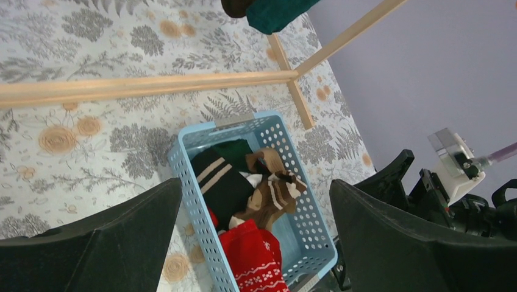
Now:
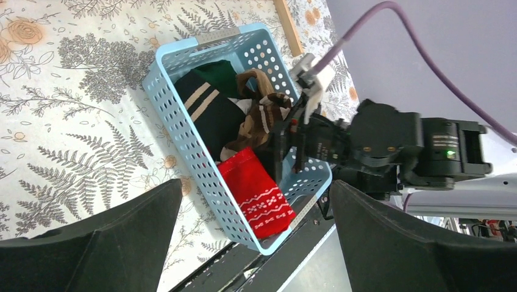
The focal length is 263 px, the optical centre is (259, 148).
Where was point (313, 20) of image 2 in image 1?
[324, 96]
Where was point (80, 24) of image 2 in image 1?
[127, 117]
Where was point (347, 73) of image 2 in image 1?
[359, 140]
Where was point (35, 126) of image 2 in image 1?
[84, 199]
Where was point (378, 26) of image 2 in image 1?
[385, 98]
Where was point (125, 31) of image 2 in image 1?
[161, 119]
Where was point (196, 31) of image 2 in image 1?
[219, 115]
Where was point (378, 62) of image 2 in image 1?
[389, 130]
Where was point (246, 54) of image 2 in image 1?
[261, 134]
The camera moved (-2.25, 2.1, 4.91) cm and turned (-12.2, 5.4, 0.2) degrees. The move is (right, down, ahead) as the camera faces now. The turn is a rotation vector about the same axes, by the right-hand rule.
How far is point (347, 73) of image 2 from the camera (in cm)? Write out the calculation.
Match in image 1: (359, 140)
Lens distortion: small
Without the rotation = (359, 140) rotated by (12.2, -5.4, -0.2) degrees = (334, 84)
Parallax in x = 334 − 347 = -13 px
Pixels from centre = 334 − 259 = 75 px
Depth = (focal length × move right − pixels from centre × move ahead) ÷ parallax = (263 × (-2.25) − 75 × 4.91) ÷ (-13) = (-591.75 − 368.25) ÷ (-13) = -960 ÷ (-13) = 73.8 cm
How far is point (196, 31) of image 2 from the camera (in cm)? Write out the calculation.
Match in image 1: (219, 115)
Lens distortion: small
Without the rotation = (219, 115) rotated by (12.2, -5.4, -0.2) degrees = (190, 55)
Parallax in y = 55 − 31 = 24 px
Pixels from centre = 55 − 148 = -93 px
Depth = (focal length × move down − pixels from centre × move ahead) ÷ parallax = (263 × 2.1 − (-93) × 4.91) ÷ 24 = (552.3 − (-456.63)) ÷ 24 = 1008.93 ÷ 24 = 42.0 cm
